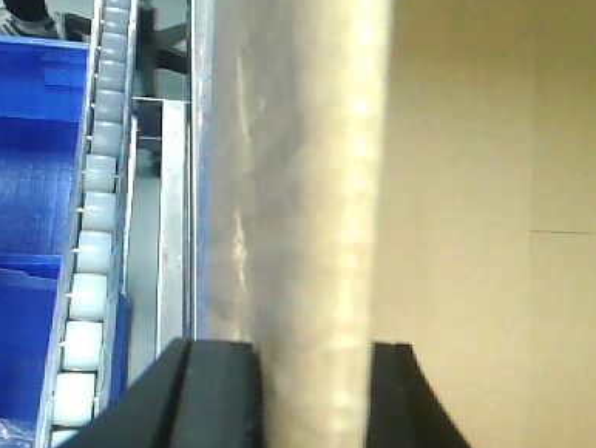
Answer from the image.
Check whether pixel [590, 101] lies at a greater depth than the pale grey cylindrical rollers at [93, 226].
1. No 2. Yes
1.

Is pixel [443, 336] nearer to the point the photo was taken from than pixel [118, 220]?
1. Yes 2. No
1.

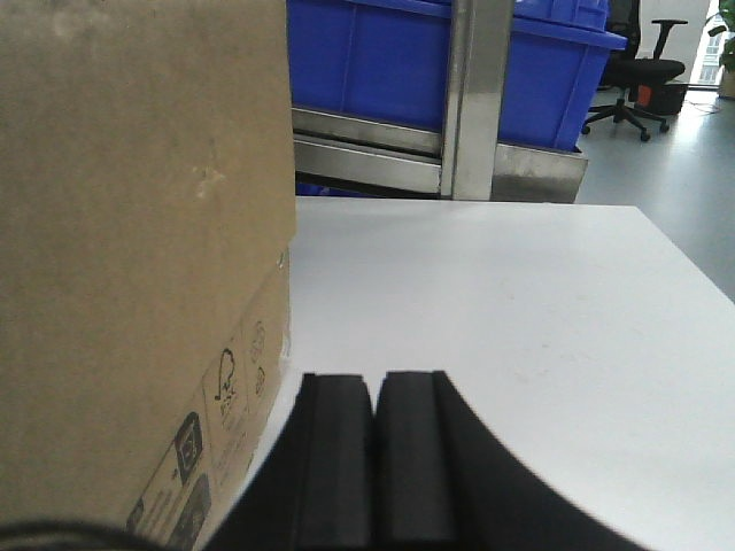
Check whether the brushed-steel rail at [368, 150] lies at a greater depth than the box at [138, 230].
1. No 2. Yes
2.

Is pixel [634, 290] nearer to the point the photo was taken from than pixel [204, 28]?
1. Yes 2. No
2.

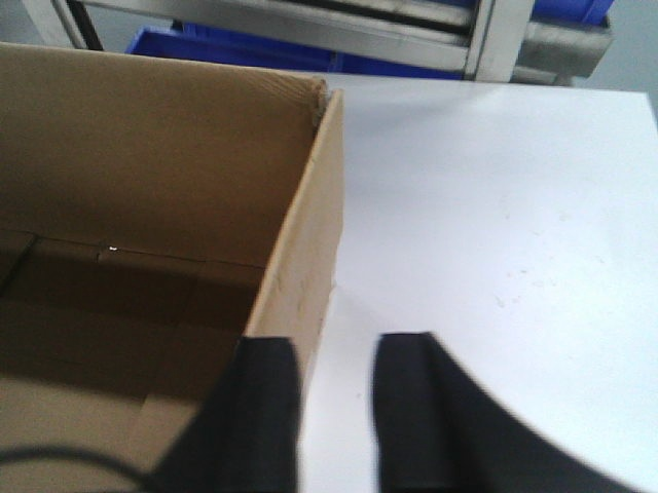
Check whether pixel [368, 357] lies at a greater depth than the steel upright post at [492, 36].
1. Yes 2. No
2.

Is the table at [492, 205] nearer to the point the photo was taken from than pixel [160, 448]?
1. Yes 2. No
2.

